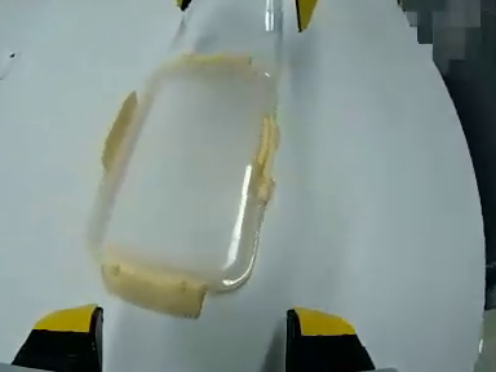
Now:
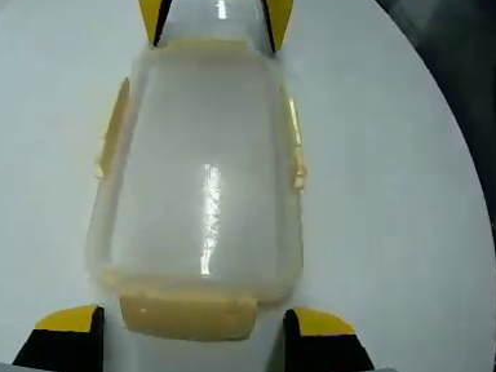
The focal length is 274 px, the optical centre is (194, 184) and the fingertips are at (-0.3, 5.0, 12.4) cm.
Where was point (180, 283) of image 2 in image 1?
[152, 264]
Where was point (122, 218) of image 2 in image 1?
[115, 209]
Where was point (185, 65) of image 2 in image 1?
[193, 78]
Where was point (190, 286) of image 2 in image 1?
[159, 266]
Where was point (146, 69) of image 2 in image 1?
[159, 80]
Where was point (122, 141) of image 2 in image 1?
[127, 145]
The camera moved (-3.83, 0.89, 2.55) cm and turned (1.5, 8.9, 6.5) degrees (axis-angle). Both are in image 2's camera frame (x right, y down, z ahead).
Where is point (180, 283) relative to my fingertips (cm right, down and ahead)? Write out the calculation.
Match in image 1: (152, 264)
Lens distortion: small
With the camera's turn undone = (152, 264) rotated by (-1.5, -8.9, -6.5) degrees = (117, 282)
Disparity in x = 117 − 180 = -63 px
Pixels from centre = 117 − 194 = -77 px
Depth = (focal length × move right − pixels from centre × move ahead) / disparity = (274 × (-3.83) − (-77) × 2.55) / (-63) = (-1049.42 − (-196.35)) / (-63) = -853.07 / (-63) = 13.5 cm
Right of the camera ≈ -0.7 cm
Down from the camera ≈ 5.2 cm
From the fingertips = (right, down, depth) − fingertips = (-0.7, 5.2, 13.5) − (-0.3, 5.0, 12.4) = (-0.4, 0.2, 1.1) cm
Between the fingers? maybe
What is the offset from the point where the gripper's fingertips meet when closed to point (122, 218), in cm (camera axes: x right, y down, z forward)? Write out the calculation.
Match in image 1: (115, 209)
Lens distortion: small
With the camera's turn undone = (115, 209) rotated by (-1.5, -8.9, -6.5) degrees = (70, 230)
Disparity in x = 70 − 122 = -52 px
Pixels from centre = 70 − 194 = -124 px
Depth = (focal length × move right − pixels from centre × move ahead) / disparity = (274 × (-3.83) − (-124) × 2.55) / (-52) = (-1049.42 − (-316.2)) / (-52) = -733.22 / (-52) = 14.1 cm
Right of the camera ≈ -3.9 cm
Down from the camera ≈ 1.8 cm
From the fingertips = (right, down, depth) − fingertips = (-3.9, 1.8, 14.1) − (-0.3, 5.0, 12.4) = (-3.6, -3.2, 1.7) cm
Between the fingers? no
